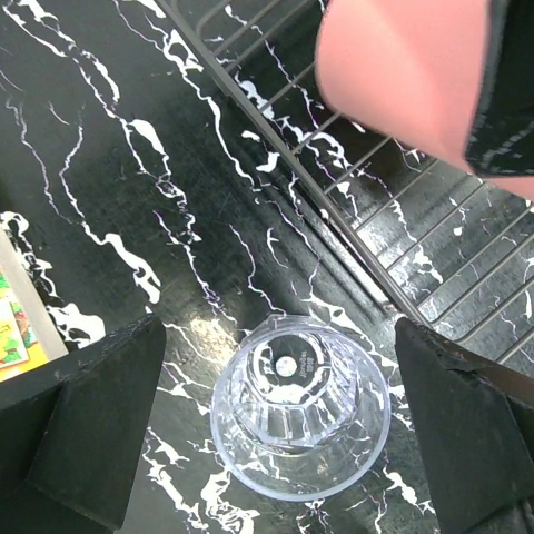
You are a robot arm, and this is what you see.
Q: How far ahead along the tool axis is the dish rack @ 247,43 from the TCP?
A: 20.3 centimetres
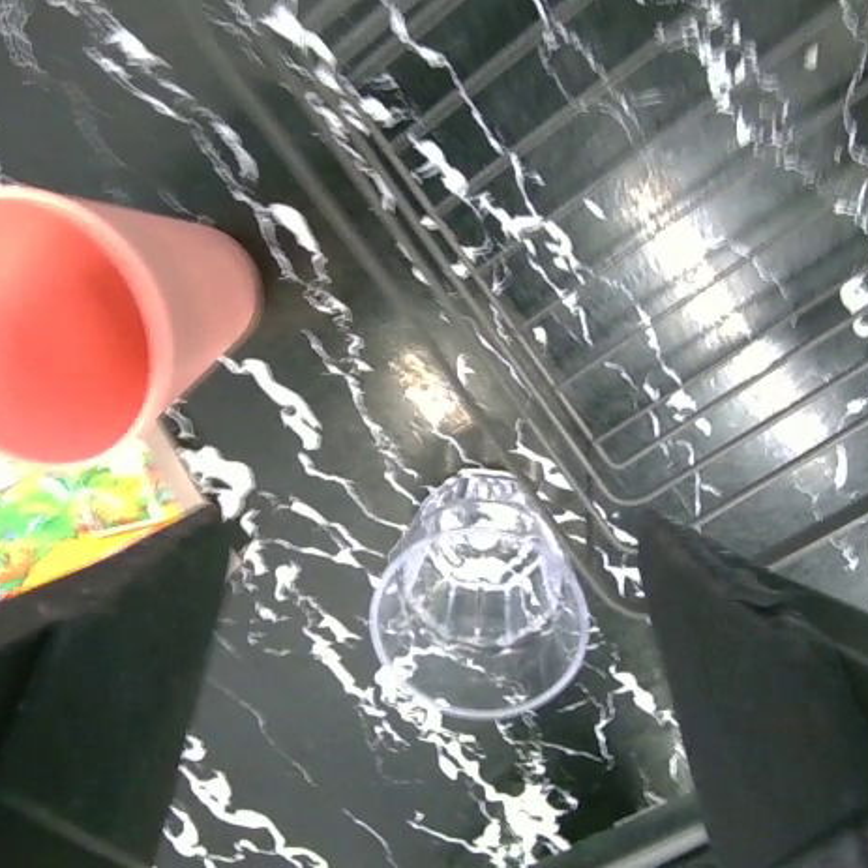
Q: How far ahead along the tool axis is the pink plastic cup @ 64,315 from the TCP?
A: 14.0 centimetres
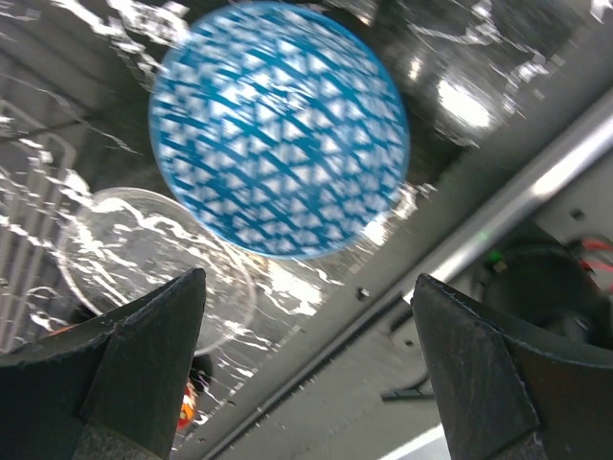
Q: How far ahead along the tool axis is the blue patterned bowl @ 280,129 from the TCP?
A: 10.4 centimetres
